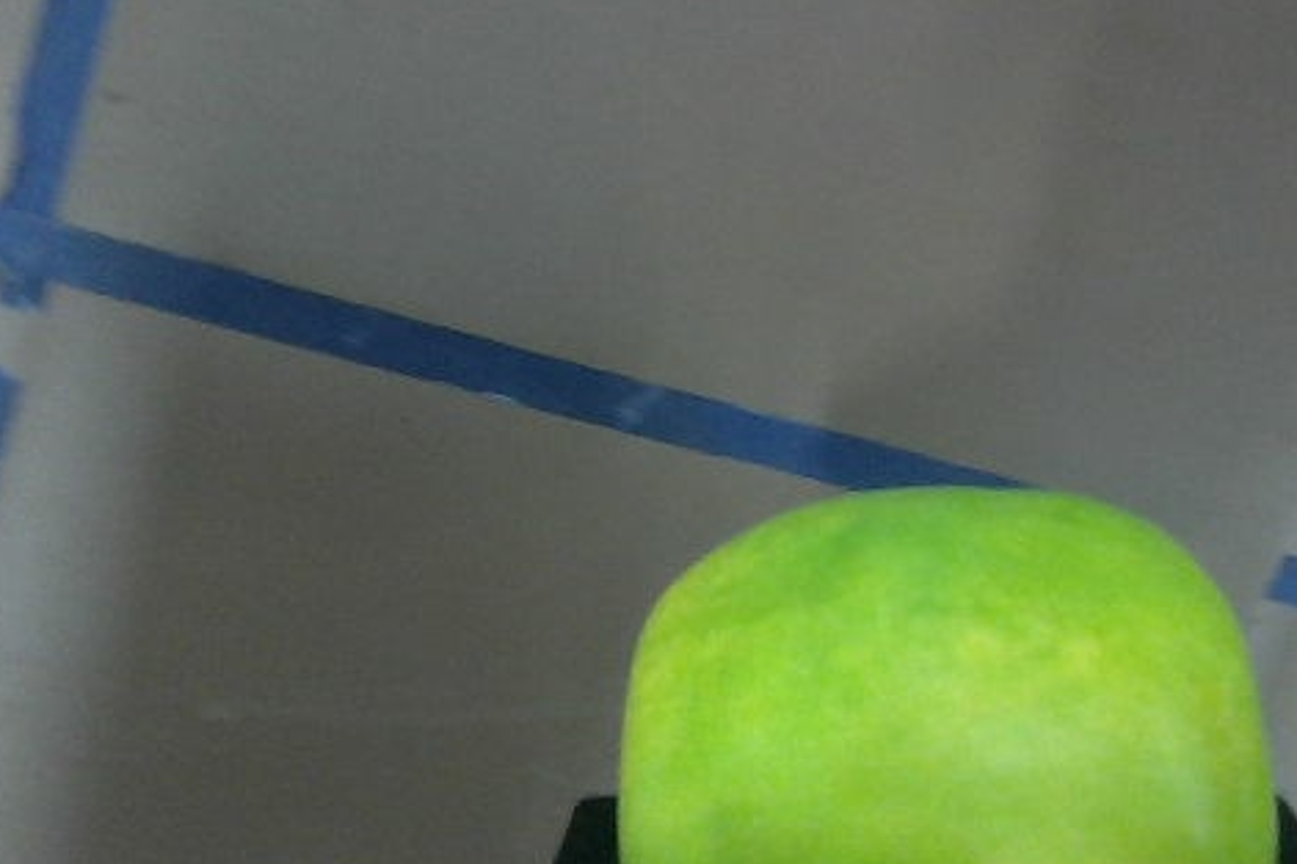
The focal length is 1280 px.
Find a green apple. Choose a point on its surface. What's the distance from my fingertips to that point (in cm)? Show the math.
Where the fingertips would meet: pixel (926, 850), depth: about 16.0 cm
Green apple: pixel (945, 799), depth: about 12.5 cm
Ahead = object depth - fingertip depth = 12.5 - 16.0 = -3.5 cm
Right of the fingertips: about -0.1 cm
Down from the fingertips: about -1.8 cm
Total distance = sqrt(ahead^2 + right^2 + down^2) = sqrt((-3.5)^2 + (-0.1)^2 + (-1.8)^2) = 3.9 cm
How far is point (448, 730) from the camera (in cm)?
23.1
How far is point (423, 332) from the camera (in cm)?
21.6
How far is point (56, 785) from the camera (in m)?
0.221
